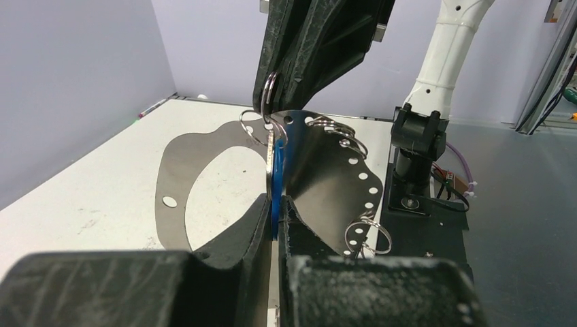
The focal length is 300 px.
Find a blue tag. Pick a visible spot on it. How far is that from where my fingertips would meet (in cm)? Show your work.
Where the fingertips would meet: pixel (276, 200), depth: about 14.9 cm
Blue tag: pixel (279, 151), depth: about 13.7 cm
Ahead = object depth - fingertip depth = 13.7 - 14.9 = -1.2 cm
Right of the fingertips: about 0.2 cm
Down from the fingertips: about -2.4 cm
Distance = sqrt(ahead^2 + right^2 + down^2) = sqrt((-1.2)^2 + 0.2^2 + (-2.4)^2) = 2.7 cm
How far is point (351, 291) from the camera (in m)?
0.031
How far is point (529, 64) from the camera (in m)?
0.649
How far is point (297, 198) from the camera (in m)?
0.155
